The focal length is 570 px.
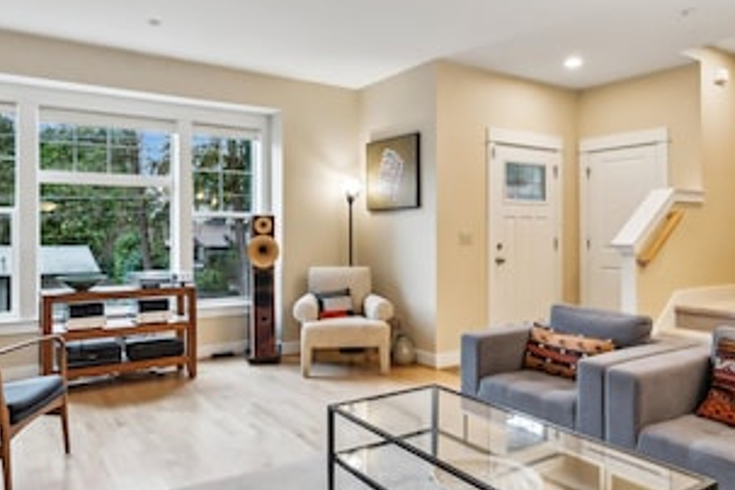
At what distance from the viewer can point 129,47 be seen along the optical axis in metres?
4.39

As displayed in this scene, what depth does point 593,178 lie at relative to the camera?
5.71 m

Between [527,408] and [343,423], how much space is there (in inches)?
40.0

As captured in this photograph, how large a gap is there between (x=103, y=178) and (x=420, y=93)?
2.83 m

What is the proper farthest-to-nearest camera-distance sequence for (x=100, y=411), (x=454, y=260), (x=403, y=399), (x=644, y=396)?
(x=454, y=260) → (x=100, y=411) → (x=403, y=399) → (x=644, y=396)

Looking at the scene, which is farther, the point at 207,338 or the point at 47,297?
the point at 207,338

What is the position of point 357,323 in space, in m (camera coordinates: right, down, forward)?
(-0.10, 0.63, 4.70)

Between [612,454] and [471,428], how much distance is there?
1.93ft

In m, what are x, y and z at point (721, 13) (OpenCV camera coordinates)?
(2.36, -1.57, 3.85)

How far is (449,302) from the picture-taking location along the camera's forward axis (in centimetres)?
492

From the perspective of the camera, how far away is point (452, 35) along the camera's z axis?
164 inches

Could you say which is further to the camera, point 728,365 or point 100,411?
point 100,411

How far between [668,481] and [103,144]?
4.56 m

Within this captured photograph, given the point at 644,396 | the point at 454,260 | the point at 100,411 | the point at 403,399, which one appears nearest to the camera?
the point at 644,396

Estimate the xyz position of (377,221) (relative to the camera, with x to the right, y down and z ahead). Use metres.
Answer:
(0.07, -0.24, 5.50)

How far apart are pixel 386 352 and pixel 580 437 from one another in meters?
2.63

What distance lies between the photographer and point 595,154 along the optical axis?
5.66 meters

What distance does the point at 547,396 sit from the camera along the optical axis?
275 centimetres

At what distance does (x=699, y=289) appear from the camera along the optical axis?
4745mm

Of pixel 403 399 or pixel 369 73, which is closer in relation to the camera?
pixel 403 399

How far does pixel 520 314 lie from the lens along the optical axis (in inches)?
214

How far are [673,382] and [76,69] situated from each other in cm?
442

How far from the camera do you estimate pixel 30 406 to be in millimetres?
2557
